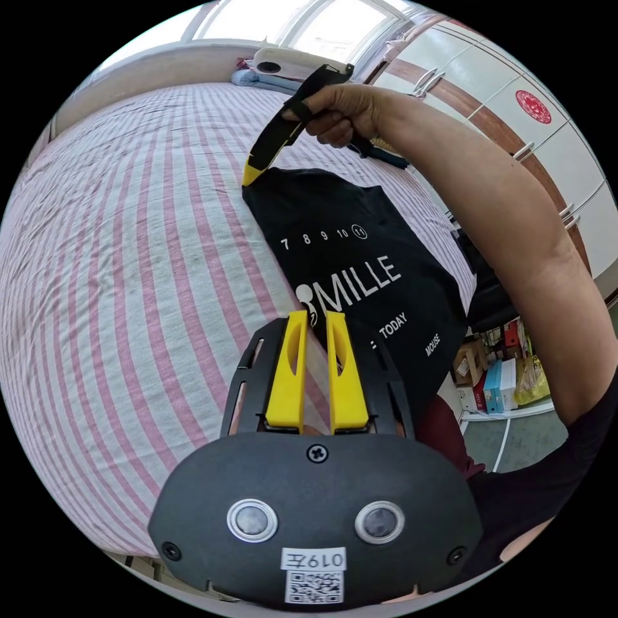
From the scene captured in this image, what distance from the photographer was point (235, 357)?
15.0cm

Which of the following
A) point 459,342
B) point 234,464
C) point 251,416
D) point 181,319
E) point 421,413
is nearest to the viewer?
point 234,464

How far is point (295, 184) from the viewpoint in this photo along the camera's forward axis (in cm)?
22.7

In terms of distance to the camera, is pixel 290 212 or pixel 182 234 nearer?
pixel 182 234

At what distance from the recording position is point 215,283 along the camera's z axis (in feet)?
0.54

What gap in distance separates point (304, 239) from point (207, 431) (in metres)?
0.23

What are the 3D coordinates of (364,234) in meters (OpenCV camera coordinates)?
(0.085, -0.124, 0.268)

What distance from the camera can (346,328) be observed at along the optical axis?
10.6 centimetres

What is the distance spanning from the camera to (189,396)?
0.399 feet

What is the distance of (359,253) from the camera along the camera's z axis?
9.65 inches

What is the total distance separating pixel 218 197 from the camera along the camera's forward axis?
196mm

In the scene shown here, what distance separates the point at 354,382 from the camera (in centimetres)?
7.5

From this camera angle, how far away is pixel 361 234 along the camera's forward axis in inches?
10.41

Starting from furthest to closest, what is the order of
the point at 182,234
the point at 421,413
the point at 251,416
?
1. the point at 421,413
2. the point at 182,234
3. the point at 251,416

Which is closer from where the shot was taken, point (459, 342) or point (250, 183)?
point (250, 183)

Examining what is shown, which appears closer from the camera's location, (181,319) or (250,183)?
(181,319)

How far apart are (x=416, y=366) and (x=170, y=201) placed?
391 mm

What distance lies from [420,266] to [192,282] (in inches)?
13.89

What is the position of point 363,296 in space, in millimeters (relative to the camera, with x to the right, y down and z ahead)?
(64, -20, 218)

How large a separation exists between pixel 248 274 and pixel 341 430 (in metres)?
0.17

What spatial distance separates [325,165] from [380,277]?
1.074ft

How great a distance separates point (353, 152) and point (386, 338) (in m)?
0.66

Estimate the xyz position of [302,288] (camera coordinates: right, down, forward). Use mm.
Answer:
(-9, -26, 192)
